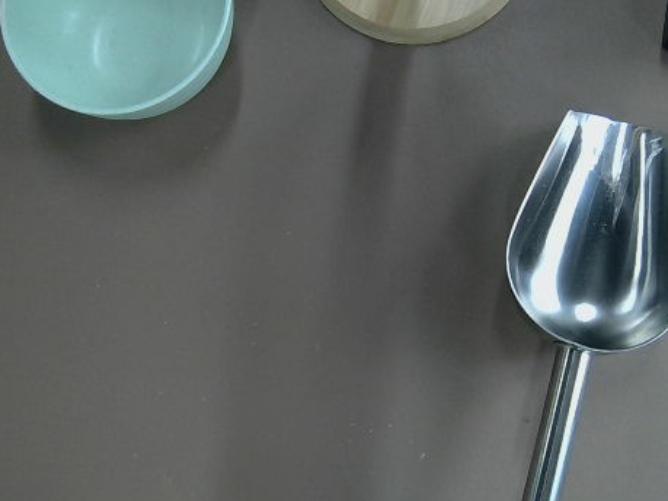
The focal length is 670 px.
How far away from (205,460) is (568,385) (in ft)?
0.70

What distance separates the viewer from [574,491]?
0.37 metres

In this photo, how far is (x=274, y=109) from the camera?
1.414 feet

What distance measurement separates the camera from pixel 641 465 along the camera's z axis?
1.216 ft

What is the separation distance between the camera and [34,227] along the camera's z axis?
0.44 metres

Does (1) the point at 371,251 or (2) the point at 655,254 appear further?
(1) the point at 371,251

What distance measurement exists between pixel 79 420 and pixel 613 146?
1.180 feet

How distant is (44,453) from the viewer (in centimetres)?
41.6

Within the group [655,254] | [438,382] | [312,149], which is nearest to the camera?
[655,254]

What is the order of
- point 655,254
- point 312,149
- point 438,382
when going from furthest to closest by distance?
point 312,149 → point 438,382 → point 655,254

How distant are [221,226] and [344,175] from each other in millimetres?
82

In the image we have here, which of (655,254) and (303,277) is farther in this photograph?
(303,277)

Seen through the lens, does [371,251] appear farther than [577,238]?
Yes

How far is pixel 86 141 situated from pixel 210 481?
227 millimetres

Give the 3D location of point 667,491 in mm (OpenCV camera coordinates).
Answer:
(189, 137, 367)

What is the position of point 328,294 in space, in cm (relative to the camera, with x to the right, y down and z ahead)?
(-0.3, 2.7, 40.9)

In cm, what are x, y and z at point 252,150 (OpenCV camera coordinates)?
(-5.1, -6.2, 42.9)

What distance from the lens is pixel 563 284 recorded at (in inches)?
14.50

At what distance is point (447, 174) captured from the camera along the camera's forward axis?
0.41 m

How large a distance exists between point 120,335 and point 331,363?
0.13 meters

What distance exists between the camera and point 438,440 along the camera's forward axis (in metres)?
0.39

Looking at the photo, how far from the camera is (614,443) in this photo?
1.229 ft

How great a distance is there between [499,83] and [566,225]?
0.10 meters
